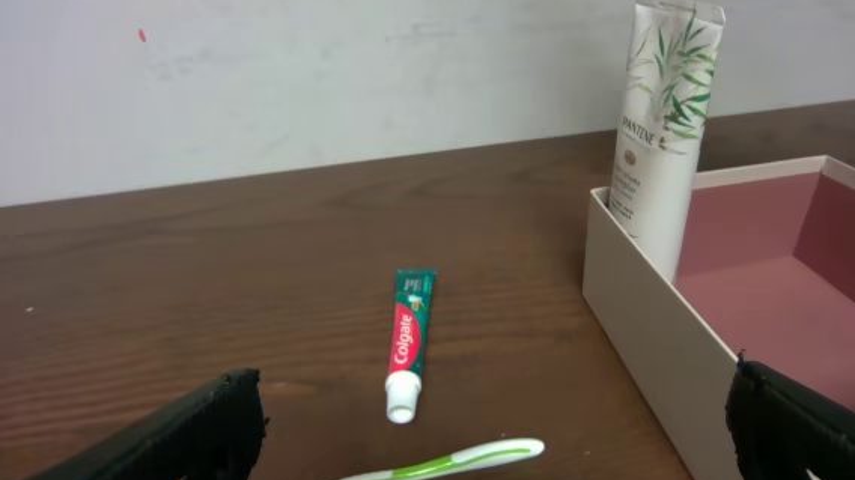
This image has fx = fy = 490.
* **in-plane offset from the gripper's centerline to the toothbrush at column 509, row 450:** Right: 1.3 cm, down: 15.6 cm
* **the toothpaste tube at column 413, row 279 ahead of fingertips along the gripper's axis:** 25.7 cm
* **hand lateral shift for the toothpaste tube at column 413, row 279:** Left: 5.8 cm
